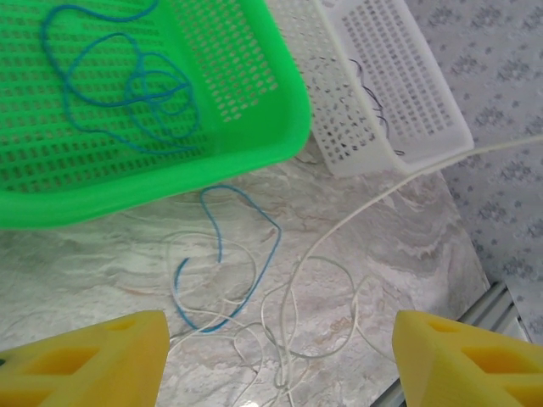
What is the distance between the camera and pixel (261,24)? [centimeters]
around 28.2 cm
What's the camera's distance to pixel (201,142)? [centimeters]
around 31.6 cm
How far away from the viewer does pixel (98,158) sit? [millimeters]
around 252 mm
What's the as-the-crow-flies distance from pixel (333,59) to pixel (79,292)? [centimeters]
around 31.1 cm
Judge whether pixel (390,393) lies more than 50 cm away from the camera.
no
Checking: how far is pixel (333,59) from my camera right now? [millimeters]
around 346 mm
